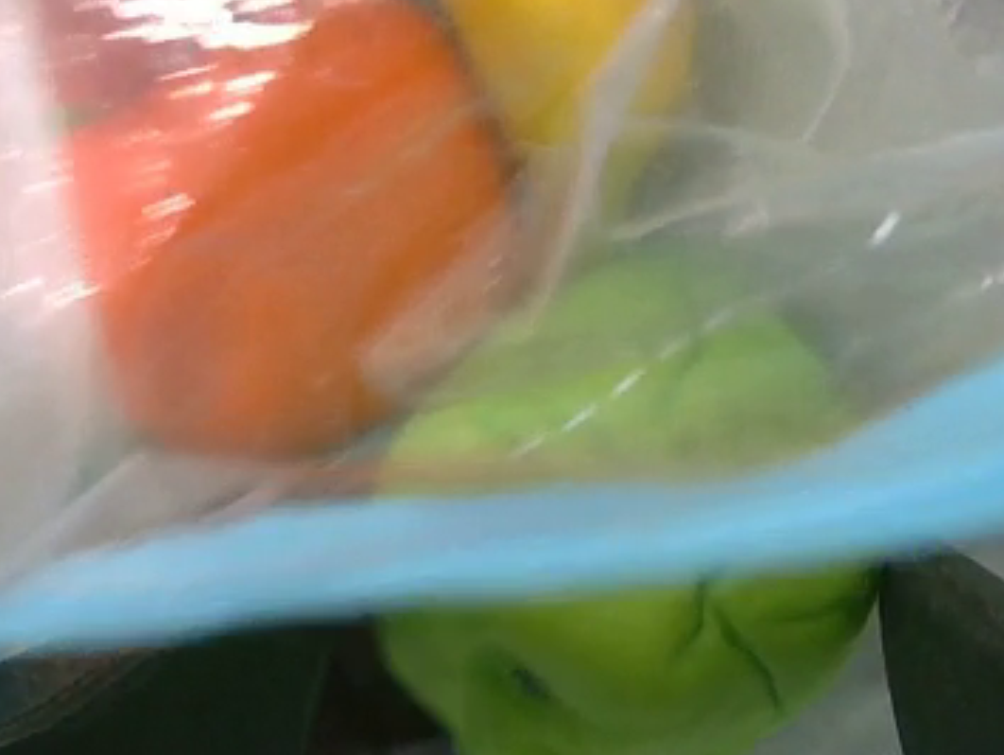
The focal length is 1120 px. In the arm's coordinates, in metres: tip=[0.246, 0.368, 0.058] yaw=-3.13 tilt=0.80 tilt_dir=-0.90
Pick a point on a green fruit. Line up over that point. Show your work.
Green fruit: at (628, 691)
Spot straight below the gripper: (599, 552)
Error right in the picture ≈ 0.011 m
Error up in the picture ≈ -0.013 m
Picture right, in the arm's axes = (cos(yaw), sin(yaw)) = (cos(-3.13), sin(-3.13)) = (-1.000, -0.012)
Picture up, in the arm's axes = (-sin(yaw), cos(yaw)) = (0.012, -1.000)
Move = error right × picture right + error up × picture up = 0.011 × (-1.000, -0.012) + (-0.013) × (0.012, -1.000) = (-0.011, 0.013) m
Target = tip + move = (0.246, 0.368) + (-0.011, 0.013) = (0.235, 0.381) m
Distance to move = √((-0.011)² + 0.013²) = 0.017 m
Lined up before moving (within 0.02 m)? 0.017 < 0.02, so yes
